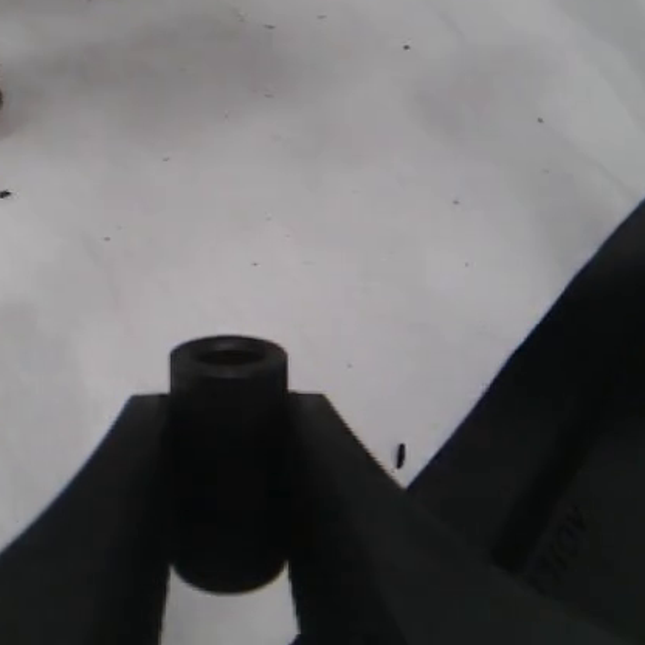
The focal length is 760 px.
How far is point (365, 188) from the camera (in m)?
0.288
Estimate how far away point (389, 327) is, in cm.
26.3
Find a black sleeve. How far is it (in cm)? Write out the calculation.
Position in the image: (230, 493)
Edge pixels: (224, 594), (227, 337)
Apparent span = √((227 - 224)² + (594 - 337)²) = 257 px
Real span ≈ 3.6 cm
Distance from the camera = focal length × real span / apparent span = 760 × 3.6 / 257 = 10.6 cm
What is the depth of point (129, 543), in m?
0.077
